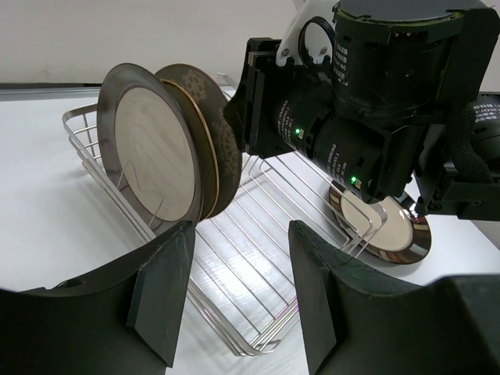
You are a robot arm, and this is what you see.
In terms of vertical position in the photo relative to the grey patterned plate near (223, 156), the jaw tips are further down.
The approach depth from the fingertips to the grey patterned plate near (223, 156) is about 16.6 centimeters.
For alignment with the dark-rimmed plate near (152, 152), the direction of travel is left.
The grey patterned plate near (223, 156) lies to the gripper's left.
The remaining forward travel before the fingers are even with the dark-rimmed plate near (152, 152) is 19.2 centimeters.
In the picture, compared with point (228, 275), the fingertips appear higher.
